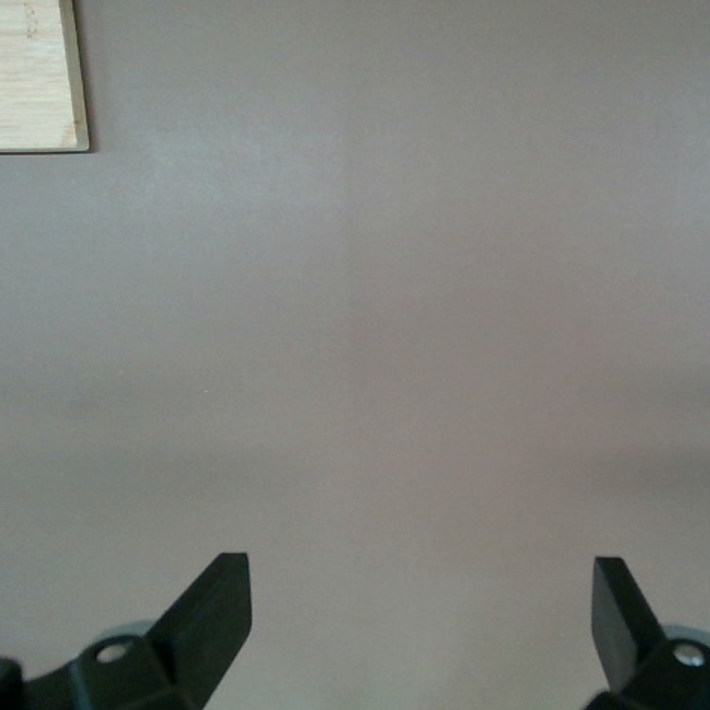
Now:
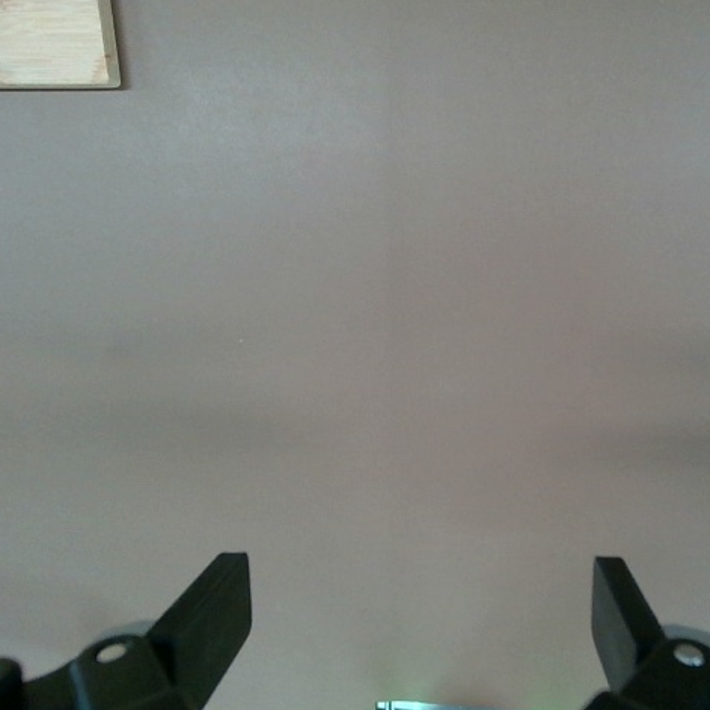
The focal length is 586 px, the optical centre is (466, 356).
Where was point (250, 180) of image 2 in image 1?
[215, 236]
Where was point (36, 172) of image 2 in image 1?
[3, 232]
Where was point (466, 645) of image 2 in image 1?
[437, 694]
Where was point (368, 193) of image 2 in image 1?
[329, 247]
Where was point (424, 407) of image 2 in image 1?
[388, 453]
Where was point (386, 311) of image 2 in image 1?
[349, 359]
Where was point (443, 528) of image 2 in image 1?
[411, 573]
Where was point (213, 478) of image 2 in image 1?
[178, 530]
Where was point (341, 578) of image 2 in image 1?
[309, 628]
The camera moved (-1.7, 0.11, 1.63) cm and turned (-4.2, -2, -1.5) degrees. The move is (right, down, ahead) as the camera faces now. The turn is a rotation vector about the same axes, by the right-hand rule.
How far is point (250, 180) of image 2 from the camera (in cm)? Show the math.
Match in image 1: (215, 236)
Lens distortion: small
Corrected for the turn = (215, 236) rotated by (4.2, 2, 1.5) degrees = (238, 186)
Disparity in x = 238 - 250 = -12 px
Pixels from centre = 238 - 466 = -228 px
Depth = (focal length · move right - pixels from centre · move ahead) / disparity = (586 · (-1.7) - (-228) · 1.63) / (-12) = (-996.2 - (-371.64)) / (-12) = -624.56 / (-12) = 52.0 cm
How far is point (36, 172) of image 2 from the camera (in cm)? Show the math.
Match in image 1: (3, 232)
Lens distortion: small
Corrected for the turn = (3, 232) rotated by (4.2, 2, 1.5) degrees = (31, 178)
Disparity in y = 178 - 172 = 6 px, too small to triangulate
Depth ≈ 52.5 cm
